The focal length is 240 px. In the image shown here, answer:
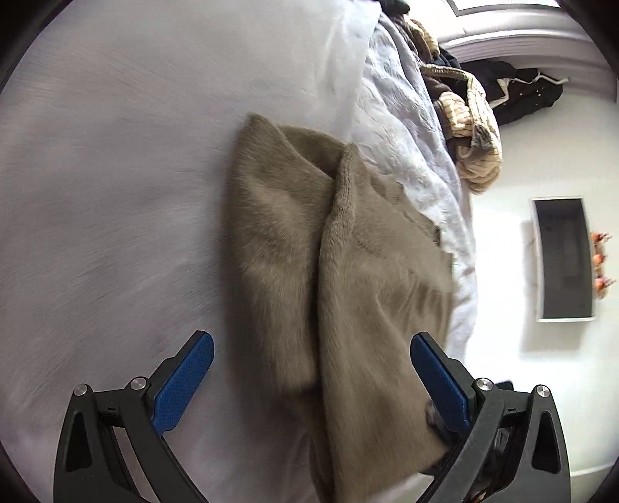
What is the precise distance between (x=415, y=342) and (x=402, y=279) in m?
0.12

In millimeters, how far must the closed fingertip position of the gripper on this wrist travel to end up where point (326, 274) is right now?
30

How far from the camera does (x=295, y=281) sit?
0.433ft

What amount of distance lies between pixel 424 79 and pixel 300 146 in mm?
589

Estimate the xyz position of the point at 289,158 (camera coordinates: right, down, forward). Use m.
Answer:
(-0.013, -0.064, 0.139)

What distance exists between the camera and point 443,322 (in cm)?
35.9

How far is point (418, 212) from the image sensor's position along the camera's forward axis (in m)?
0.30

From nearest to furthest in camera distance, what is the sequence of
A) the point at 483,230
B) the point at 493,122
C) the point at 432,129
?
1. the point at 432,129
2. the point at 493,122
3. the point at 483,230

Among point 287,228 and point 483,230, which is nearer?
point 287,228

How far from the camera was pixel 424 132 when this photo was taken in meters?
0.36

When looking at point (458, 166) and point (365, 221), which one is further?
point (458, 166)

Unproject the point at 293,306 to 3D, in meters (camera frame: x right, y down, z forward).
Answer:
(-0.010, 0.024, 0.128)

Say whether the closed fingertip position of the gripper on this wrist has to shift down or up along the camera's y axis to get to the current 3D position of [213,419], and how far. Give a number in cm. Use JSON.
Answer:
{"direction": "down", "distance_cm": 4.8}

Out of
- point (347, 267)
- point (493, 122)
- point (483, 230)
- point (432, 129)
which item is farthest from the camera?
point (483, 230)

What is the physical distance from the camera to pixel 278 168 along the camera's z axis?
134 millimetres

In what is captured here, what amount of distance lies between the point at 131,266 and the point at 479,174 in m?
0.75

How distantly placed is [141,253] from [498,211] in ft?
5.12

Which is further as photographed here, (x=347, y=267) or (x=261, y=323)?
(x=347, y=267)

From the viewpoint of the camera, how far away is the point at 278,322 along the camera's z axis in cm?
12.2

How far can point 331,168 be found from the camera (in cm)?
17.0

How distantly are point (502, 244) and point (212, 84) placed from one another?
1474 millimetres

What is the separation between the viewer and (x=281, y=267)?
0.13 meters

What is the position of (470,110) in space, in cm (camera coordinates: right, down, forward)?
(43.1, -41.0, 44.1)

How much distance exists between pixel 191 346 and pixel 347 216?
0.409 ft

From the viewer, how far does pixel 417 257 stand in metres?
0.26

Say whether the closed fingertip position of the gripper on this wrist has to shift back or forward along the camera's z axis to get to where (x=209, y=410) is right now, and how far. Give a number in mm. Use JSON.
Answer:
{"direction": "back", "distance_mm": 33}

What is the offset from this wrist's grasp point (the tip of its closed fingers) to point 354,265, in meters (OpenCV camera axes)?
(0.032, -0.032, 0.041)
